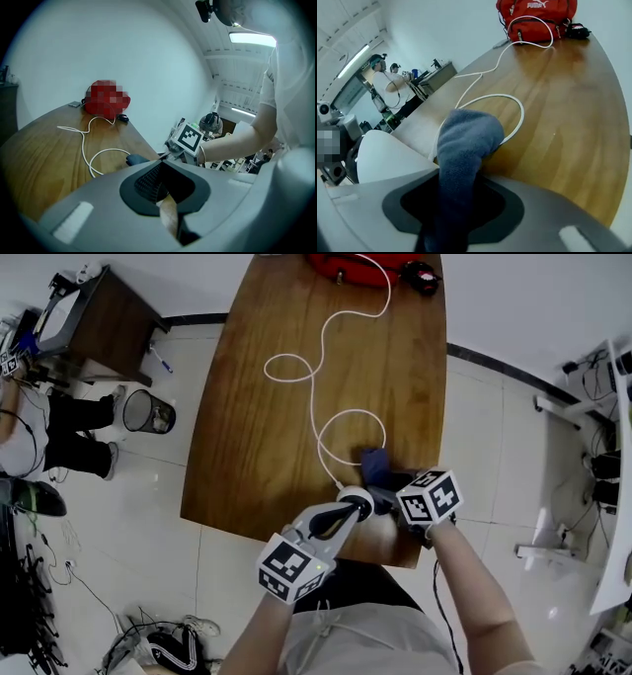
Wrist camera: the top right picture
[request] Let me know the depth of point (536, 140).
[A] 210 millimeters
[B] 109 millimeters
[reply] [B] 109 millimeters
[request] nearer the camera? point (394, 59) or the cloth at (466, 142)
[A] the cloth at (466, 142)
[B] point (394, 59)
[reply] [A] the cloth at (466, 142)
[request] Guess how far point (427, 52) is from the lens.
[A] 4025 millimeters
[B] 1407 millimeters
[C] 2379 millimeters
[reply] [B] 1407 millimeters
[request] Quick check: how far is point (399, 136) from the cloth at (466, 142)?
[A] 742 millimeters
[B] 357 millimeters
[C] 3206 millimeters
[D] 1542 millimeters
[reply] [B] 357 millimeters
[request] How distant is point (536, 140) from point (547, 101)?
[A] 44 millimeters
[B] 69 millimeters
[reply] [B] 69 millimeters
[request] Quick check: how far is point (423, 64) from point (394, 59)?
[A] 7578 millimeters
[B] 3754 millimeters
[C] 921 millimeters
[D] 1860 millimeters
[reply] [D] 1860 millimeters
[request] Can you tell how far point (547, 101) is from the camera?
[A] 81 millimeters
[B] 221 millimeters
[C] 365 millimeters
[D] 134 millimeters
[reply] [D] 134 millimeters
